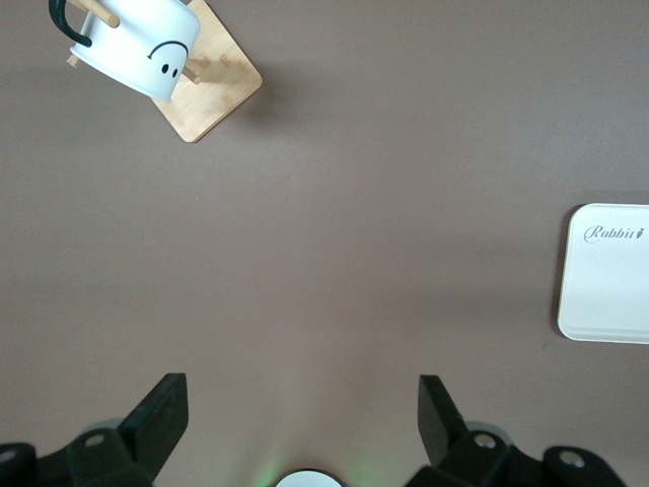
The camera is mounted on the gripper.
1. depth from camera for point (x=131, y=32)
34.1 centimetres
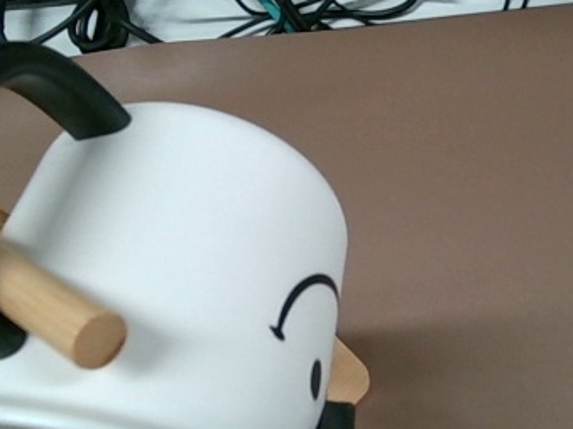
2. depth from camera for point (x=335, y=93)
50.2 centimetres
